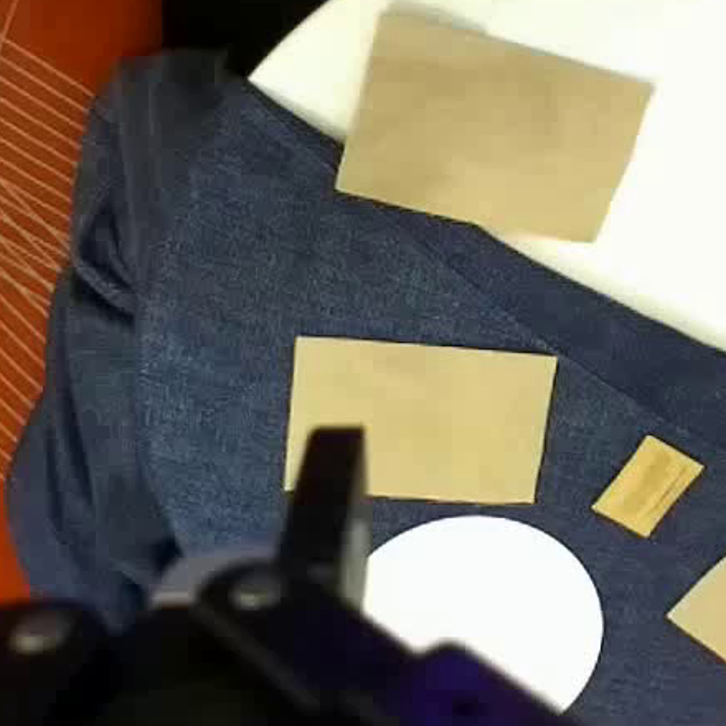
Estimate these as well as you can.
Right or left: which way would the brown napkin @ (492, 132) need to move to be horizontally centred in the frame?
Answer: left
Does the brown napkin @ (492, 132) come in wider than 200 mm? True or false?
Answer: false
